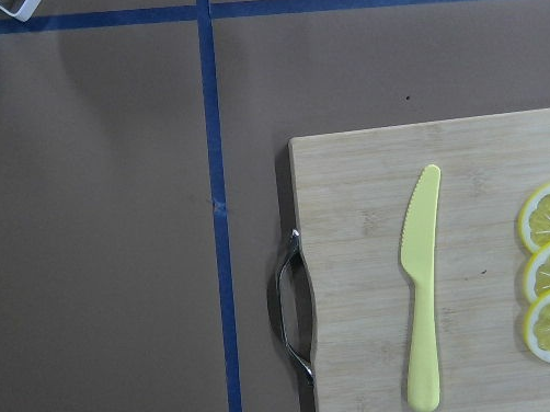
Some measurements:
the spot at pixel (x=311, y=405) camera distance ... 14.7 inches
the spot at pixel (x=396, y=92) depth (from camera) ... 14.1 inches
line length the spot at pixel (x=446, y=290) to the spot at pixel (x=389, y=391) ... 3.3 inches
sensor-to-spot at pixel (x=42, y=316) distance ... 14.2 inches
the spot at pixel (x=389, y=391) distance to camera ... 14.3 inches
